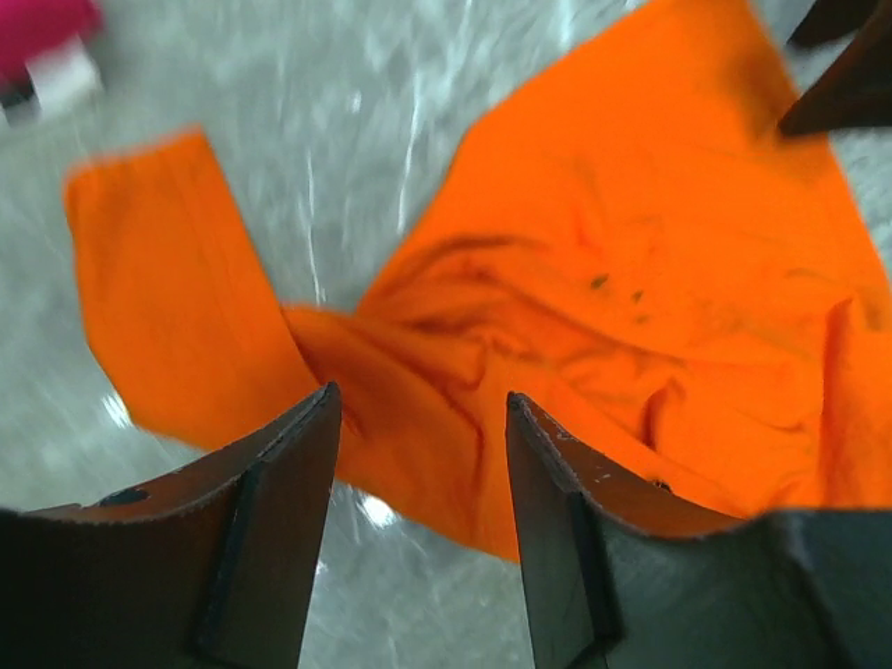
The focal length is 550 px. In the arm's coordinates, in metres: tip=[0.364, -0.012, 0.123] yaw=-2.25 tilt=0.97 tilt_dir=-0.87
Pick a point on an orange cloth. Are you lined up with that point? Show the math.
Orange cloth: pixel (643, 264)
Spot straight below the gripper: (376, 392)
Error right in the picture ≈ 0.147 m
Error up in the picture ≈ 0.068 m
Picture right, in the arm's axes = (cos(yaw), sin(yaw)) = (cos(-2.25), sin(-2.25)) = (-0.628, -0.778)
Picture up, in the arm's axes = (-sin(yaw), cos(yaw)) = (0.778, -0.628)
Move = error right * picture right + error up * picture up = 0.147 * (-0.628, -0.778) + 0.068 * (0.778, -0.628) = (-0.039, -0.157) m
Target = tip + move = (0.364, -0.012) + (-0.039, -0.157) = (0.325, -0.169) m
Distance to move = sqrt((-0.039)^2 + (-0.157)^2) = 0.162 m
Lined up (within 0.02 m)? 0.162 >= 0.02, so no
